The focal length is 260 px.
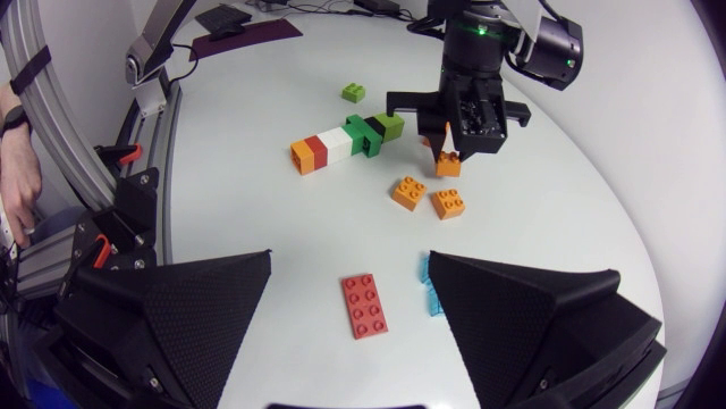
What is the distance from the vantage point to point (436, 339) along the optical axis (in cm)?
22.2

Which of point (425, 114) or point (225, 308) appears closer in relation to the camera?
point (225, 308)

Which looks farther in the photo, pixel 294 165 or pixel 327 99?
pixel 327 99

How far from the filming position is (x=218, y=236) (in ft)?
0.877

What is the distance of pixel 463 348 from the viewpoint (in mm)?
75

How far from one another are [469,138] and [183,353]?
211 millimetres

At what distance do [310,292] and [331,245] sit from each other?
5.8 cm

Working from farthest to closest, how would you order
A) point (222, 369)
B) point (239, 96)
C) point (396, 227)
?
point (239, 96) > point (396, 227) > point (222, 369)

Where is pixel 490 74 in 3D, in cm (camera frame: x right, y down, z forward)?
(11.9, -10.1, 18.5)

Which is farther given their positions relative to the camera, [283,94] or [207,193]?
[283,94]

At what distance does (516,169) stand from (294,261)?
0.388 meters

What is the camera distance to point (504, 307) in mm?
57

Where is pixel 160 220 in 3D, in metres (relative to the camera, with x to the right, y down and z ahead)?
(-0.222, 0.034, 0.237)

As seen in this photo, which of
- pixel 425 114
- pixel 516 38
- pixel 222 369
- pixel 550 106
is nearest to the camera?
pixel 222 369

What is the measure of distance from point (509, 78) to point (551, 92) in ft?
0.504

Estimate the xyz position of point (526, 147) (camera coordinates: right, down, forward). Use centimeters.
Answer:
(35.5, -9.0, 43.7)

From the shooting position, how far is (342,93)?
447mm

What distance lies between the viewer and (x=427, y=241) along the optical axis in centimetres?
29.2

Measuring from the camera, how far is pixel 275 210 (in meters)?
0.298

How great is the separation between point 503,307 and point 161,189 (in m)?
0.354

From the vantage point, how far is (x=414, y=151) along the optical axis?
0.384 m

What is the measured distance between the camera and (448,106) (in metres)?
0.209
